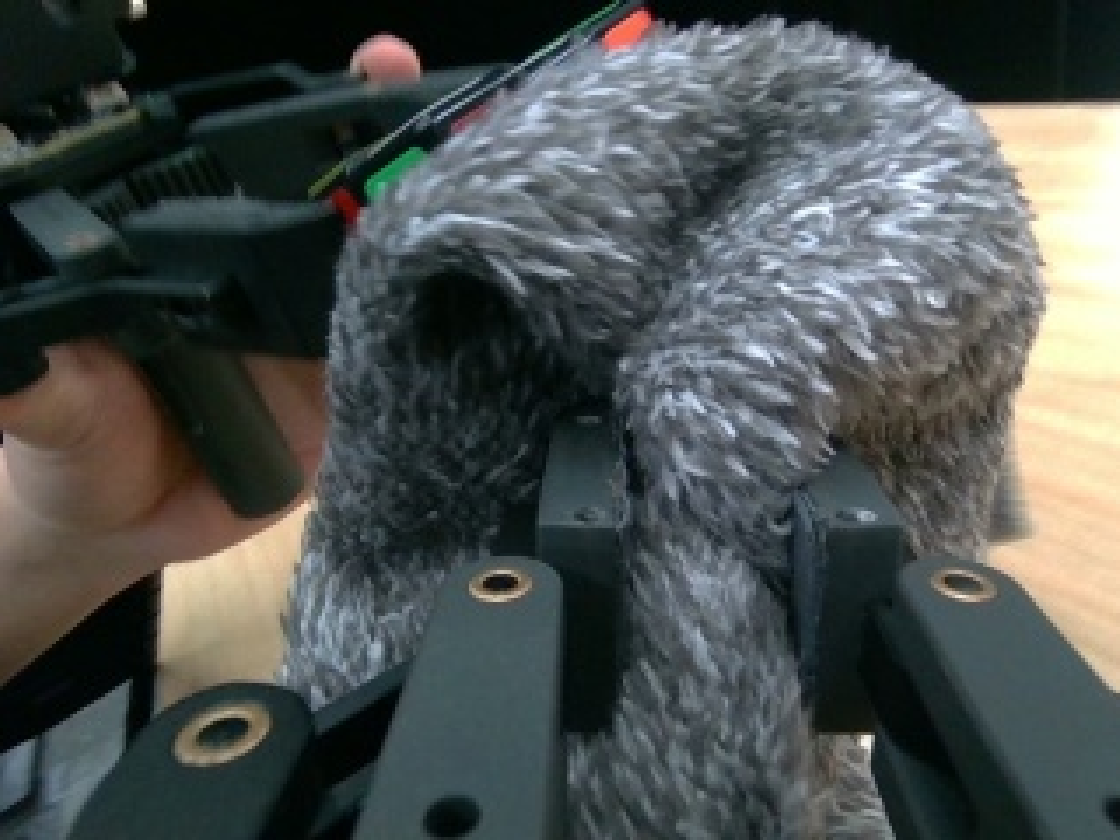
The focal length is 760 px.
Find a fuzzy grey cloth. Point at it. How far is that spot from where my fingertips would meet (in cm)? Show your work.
Where the fingertips would meet: at (684, 464), depth ≈ 11.2 cm
Fuzzy grey cloth: at (712, 239), depth ≈ 8.7 cm
Forward = object depth − fingertip depth = 8.7 − 11.2 = -2.5 cm
Right of the fingertips ≈ 0.1 cm
Down from the fingertips ≈ -2.7 cm
Straight-line distance = √(forward² + right² + down²) = √((-2.5)² + 0.1² + (-2.7)²) = 3.7 cm
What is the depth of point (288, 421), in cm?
22.4
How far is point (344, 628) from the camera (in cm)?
9.5
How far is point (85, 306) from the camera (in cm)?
12.0
